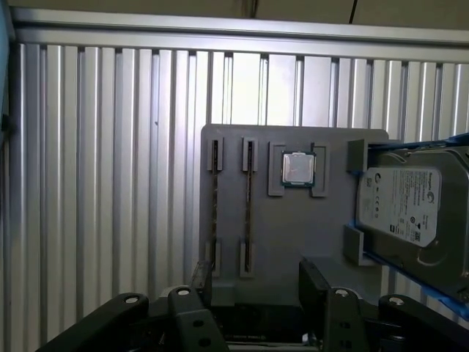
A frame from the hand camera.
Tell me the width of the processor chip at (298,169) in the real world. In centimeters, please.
Probably around 3.4 centimeters.

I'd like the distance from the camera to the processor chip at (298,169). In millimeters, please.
Depth: 303 millimeters.

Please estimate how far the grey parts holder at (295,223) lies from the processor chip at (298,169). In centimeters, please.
About 6.0 centimeters apart.

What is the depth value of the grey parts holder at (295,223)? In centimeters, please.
Roughly 31.7 centimeters.

